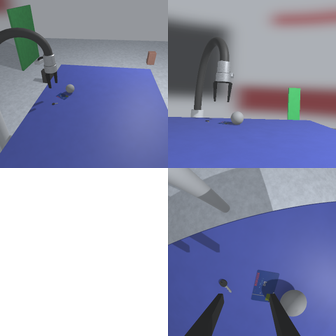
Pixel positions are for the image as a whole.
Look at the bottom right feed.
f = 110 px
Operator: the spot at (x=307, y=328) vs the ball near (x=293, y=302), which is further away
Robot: the spot at (x=307, y=328)
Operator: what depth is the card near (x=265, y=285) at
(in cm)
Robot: roughly 26.9 centimeters
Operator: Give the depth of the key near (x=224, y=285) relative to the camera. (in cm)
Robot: roughly 26.8 centimeters
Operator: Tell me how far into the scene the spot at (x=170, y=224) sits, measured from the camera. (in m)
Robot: roughly 1.076 meters
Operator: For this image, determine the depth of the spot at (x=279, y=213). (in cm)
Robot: roughly 23.8 centimeters
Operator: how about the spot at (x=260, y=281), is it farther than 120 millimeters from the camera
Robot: yes
